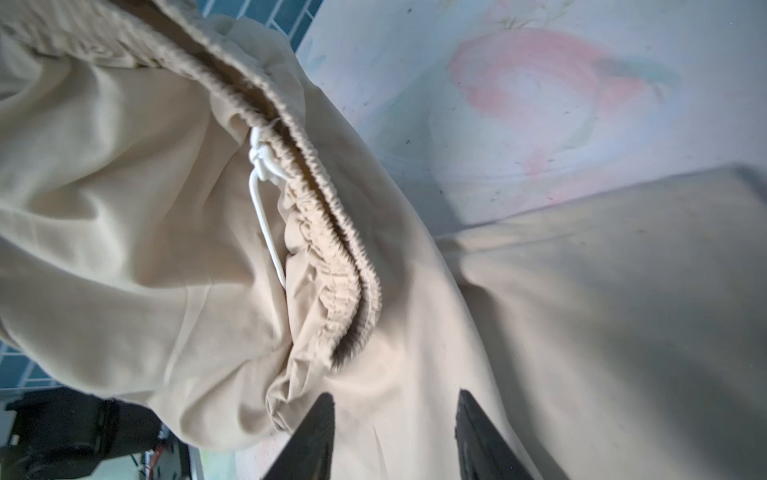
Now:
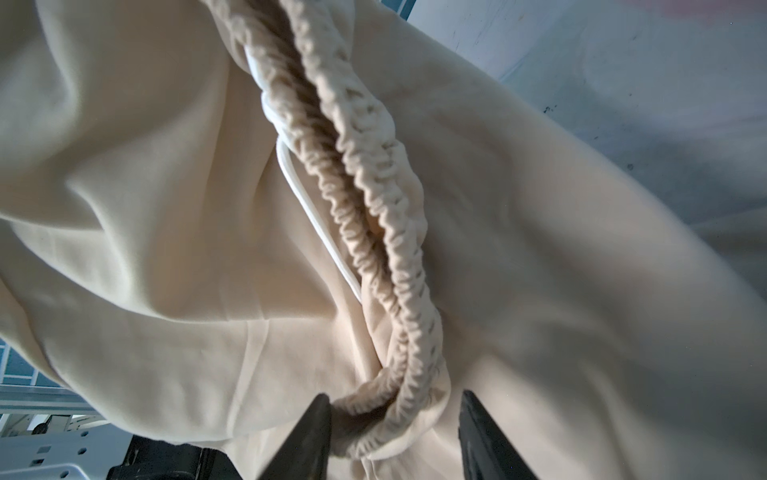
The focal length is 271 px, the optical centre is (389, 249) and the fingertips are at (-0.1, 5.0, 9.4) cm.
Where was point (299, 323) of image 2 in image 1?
[232, 291]
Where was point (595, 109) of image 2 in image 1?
[431, 150]
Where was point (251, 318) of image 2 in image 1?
[202, 284]
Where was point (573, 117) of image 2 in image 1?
[420, 152]
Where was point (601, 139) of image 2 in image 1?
[431, 171]
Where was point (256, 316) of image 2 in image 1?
[206, 283]
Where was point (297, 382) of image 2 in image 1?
[228, 337]
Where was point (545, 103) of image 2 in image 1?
[407, 136]
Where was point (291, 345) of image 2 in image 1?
[223, 309]
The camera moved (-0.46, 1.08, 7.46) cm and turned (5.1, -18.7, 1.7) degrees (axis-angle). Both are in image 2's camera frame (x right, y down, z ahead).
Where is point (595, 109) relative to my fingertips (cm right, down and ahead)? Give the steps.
Same point in image 1: (431, 150)
Lens distortion: small
With the camera's turn undone = (431, 150) rotated by (-5.1, 18.7, -1.7) degrees = (524, 165)
Shift in x = 524 − 595 = -71 px
Pixels from centre = 524 − 389 = 135 px
Depth = (focal length × move right − pixels from centre × move ahead) ÷ shift = (271 × (-0.46) − 135 × 7.46) ÷ (-71) = (-124.66 − 1007.1) ÷ (-71) = -1131.76 ÷ (-71) = 15.9 cm
Right of the camera ≈ 12.0 cm
Down from the camera ≈ -7.7 cm
Offset = (right, down, depth) − fingertips = (12.0, -7.7, 15.9) − (-0.1, 5.0, 9.4) = (12.1, -12.7, 6.5) cm
If I closed now, would that point be between the fingertips? no
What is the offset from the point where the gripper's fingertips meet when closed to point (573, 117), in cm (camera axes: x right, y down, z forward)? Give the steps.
Same point in image 1: (420, 152)
Lens distortion: small
With the camera's turn undone = (420, 152) rotated by (-5.1, 18.7, -1.7) degrees = (511, 169)
Shift in x = 511 − 573 = -62 px
Pixels from centre = 511 − 389 = 122 px
Depth = (focal length × move right − pixels from centre × move ahead) ÷ shift = (271 × (-0.46) − 122 × 7.46) ÷ (-62) = (-124.66 − 910.12) ÷ (-62) = -1034.78 ÷ (-62) = 16.7 cm
Right of the camera ≈ 11.3 cm
Down from the camera ≈ -7.7 cm
Offset = (right, down, depth) − fingertips = (11.3, -7.7, 16.7) − (-0.1, 5.0, 9.4) = (11.4, -12.7, 7.3) cm
If I closed now, would that point be between the fingertips? no
